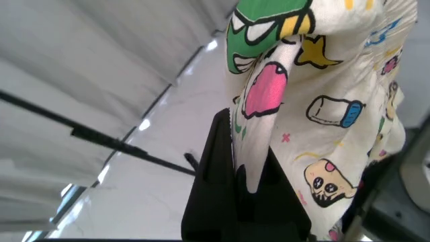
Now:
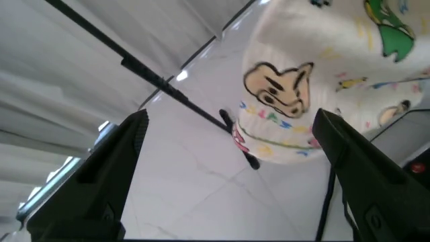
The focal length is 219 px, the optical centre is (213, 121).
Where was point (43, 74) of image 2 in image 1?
out of view
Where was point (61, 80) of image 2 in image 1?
[12, 151]
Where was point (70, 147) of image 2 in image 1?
[29, 221]
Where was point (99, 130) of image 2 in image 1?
[62, 195]
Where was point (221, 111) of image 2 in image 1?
[186, 154]
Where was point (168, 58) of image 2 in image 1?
[128, 111]
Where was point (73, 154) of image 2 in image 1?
[32, 228]
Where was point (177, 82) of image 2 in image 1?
[140, 132]
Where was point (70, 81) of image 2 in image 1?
[23, 151]
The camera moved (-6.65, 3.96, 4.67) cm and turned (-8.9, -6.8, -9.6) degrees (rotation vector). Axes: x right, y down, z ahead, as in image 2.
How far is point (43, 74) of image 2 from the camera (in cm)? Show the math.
Match in image 1: out of view, so can't triangulate
Depth ≈ 119.0 cm
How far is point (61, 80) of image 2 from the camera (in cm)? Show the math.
Match in image 1: (12, 151)
Lens distortion: small
Corrected for the turn = (12, 151) rotated by (8.9, 6.8, 9.6) degrees = (56, 87)
Parallax in y = 87 - 80 = 7 px, too small to triangulate
Depth ≈ 126.1 cm
